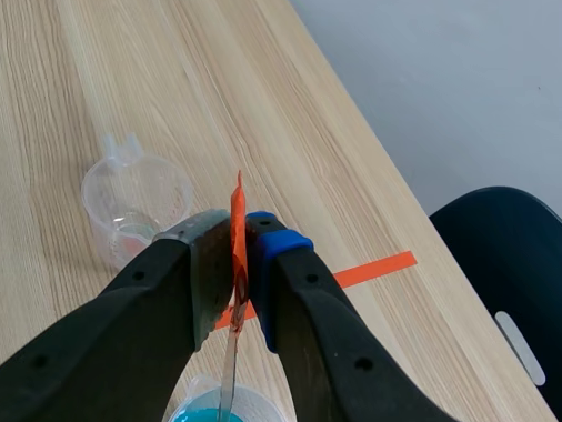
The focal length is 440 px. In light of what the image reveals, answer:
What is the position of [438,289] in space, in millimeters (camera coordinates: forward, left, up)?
(546, -198, -99)

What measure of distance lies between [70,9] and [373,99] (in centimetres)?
66.8

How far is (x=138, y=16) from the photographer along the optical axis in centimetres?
64.0

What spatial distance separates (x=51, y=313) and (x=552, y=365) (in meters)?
0.610

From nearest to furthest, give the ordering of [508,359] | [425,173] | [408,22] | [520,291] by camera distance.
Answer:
[508,359], [520,291], [408,22], [425,173]

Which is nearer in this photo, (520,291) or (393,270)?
(393,270)

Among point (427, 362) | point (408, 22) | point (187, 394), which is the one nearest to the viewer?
point (187, 394)

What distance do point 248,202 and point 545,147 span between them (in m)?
0.812

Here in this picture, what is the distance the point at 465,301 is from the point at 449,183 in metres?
0.670

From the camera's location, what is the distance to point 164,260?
9.4 cm

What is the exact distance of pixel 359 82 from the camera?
3.304 ft

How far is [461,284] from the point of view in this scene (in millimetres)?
563

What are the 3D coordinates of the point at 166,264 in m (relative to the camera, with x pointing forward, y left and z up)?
(0.092, 0.024, -0.011)

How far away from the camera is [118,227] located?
448mm

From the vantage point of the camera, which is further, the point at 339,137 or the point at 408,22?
the point at 408,22

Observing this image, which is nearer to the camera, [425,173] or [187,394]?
[187,394]

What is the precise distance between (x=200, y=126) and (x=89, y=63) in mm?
164

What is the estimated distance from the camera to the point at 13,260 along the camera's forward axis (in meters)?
0.398

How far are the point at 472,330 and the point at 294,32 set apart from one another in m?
0.547

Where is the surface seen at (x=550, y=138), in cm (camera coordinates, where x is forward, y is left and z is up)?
(97.5, -60.9, 16.5)

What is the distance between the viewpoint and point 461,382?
0.483 m

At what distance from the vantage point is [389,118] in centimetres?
105.7

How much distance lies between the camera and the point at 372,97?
3.367ft
